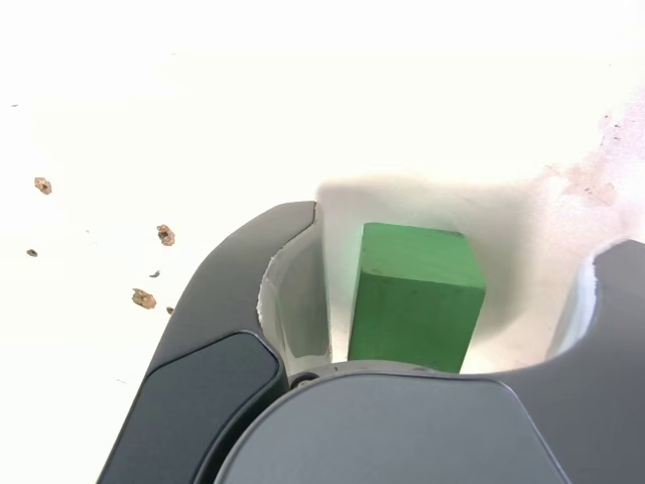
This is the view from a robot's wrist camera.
> How far is the green cube at 415,298 from me, looking through this camera in centimeters? Answer in JSON.
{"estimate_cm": 12.7}
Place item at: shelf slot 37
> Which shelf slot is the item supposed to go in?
Slot 37
> Range to point 462,80 in centimeters? Answer in JSON.
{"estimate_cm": 13.2}
> What's the range from the camera to point 39,437 in centimeters? Answer in JSON.
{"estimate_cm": 25.4}
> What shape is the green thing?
A cube-like block
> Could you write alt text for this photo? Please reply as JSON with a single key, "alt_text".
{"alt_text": "A green block on a pale surface between the grey fingers of a gripper, with a few small brown marks to the left."}
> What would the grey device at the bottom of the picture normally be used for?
Grasping and picking things up
